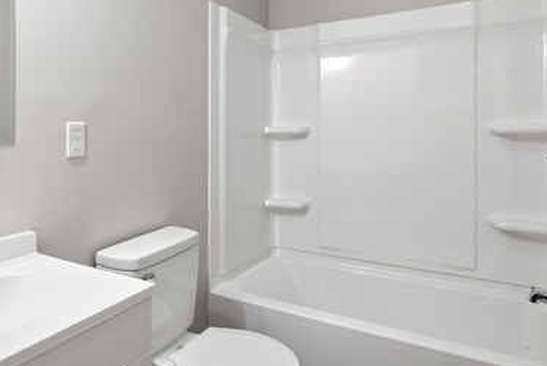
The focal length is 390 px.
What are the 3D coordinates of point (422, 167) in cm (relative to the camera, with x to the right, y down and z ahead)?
(81, -10, 234)

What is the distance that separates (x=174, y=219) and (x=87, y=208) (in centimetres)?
52

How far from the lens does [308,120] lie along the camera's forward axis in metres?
2.58

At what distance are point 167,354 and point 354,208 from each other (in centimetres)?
140

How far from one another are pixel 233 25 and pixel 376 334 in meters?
1.67

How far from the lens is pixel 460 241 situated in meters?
2.31

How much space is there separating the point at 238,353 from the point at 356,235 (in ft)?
3.91

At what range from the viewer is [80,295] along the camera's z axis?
0.92 meters

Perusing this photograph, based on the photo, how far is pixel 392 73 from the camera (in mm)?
2342

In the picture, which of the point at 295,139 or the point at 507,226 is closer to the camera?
the point at 507,226

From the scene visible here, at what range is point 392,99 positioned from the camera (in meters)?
2.36

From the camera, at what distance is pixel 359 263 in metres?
2.53

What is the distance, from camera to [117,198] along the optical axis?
1500 mm

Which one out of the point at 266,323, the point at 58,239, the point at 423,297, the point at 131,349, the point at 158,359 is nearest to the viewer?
the point at 131,349

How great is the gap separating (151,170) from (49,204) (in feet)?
1.64

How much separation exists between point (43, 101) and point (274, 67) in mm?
1729

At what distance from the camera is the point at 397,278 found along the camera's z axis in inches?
94.6

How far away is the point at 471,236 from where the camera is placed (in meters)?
2.28

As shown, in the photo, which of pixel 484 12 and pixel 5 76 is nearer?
pixel 5 76

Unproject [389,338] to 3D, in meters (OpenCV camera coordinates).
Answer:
(0.45, 0.61, 1.74)

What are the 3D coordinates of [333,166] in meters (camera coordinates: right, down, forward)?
(0.36, -0.12, 2.53)

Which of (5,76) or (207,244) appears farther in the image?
(207,244)

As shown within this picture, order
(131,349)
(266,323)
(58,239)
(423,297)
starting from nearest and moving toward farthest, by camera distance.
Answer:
(131,349), (58,239), (266,323), (423,297)
